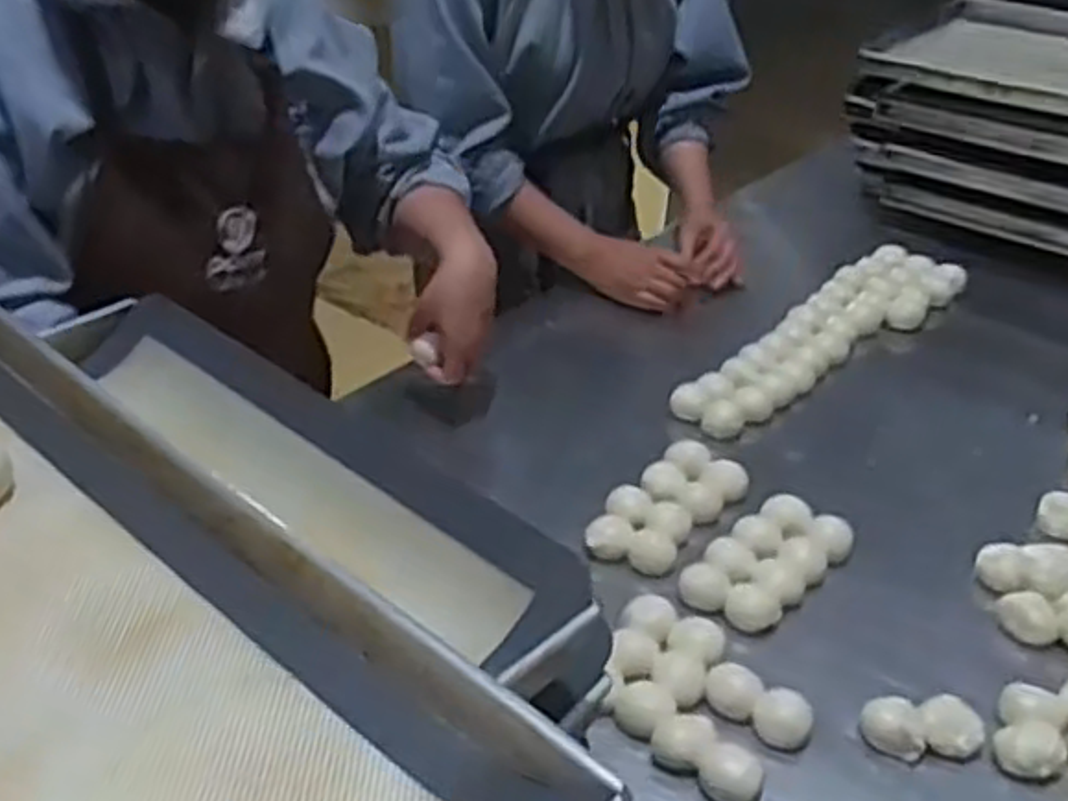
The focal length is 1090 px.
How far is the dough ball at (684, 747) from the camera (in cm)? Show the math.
Edges: (650, 740), (717, 740)
Actual size ≈ 4.9 cm
Apparent size = 717 − 650 = 67 px
Depth = focal length × actual size ÷ apparent size = 1090 × 4.9 ÷ 67 = 79.7 cm
